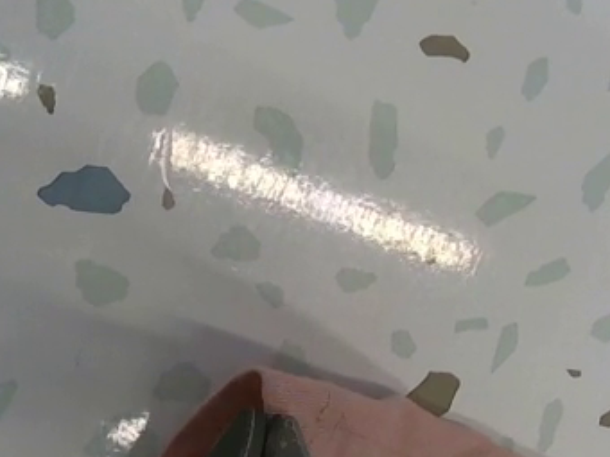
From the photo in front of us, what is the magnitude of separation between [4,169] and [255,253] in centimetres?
6.1

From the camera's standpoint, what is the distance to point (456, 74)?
0.613 feet

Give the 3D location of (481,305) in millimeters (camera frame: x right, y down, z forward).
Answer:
(51, 22, 199)

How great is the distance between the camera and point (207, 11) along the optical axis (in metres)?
0.167

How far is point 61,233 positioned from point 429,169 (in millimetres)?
94

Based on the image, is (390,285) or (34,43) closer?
(34,43)

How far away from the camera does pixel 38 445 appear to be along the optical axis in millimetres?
167

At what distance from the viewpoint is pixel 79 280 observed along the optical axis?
16.6 cm

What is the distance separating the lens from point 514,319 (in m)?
0.203

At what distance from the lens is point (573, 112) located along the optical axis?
199 millimetres

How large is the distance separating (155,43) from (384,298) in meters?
0.086

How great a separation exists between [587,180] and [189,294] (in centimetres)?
11.8

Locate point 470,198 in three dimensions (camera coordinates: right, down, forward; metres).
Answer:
(0.045, -0.008, 0.193)

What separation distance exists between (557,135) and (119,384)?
136 millimetres

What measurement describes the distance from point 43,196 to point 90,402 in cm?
5.1

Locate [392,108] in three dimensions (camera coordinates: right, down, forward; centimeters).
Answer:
(2.2, -3.0, 18.3)

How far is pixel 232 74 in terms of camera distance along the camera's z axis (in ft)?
0.559

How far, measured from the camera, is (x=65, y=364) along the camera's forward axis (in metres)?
0.167

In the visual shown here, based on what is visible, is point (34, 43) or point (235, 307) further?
point (235, 307)

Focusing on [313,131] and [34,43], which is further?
[313,131]

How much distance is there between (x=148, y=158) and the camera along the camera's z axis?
0.167m
